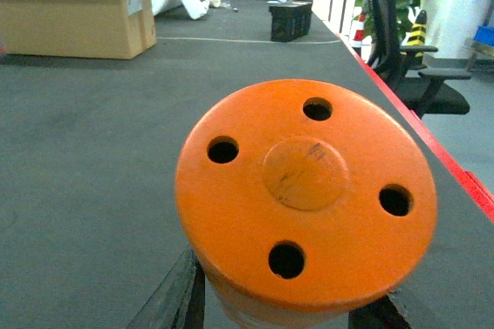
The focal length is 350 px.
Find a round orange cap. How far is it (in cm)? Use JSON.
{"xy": [307, 206], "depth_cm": 6.2}
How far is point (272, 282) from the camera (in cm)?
6.0
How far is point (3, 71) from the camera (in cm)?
104.4
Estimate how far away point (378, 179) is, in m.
0.064
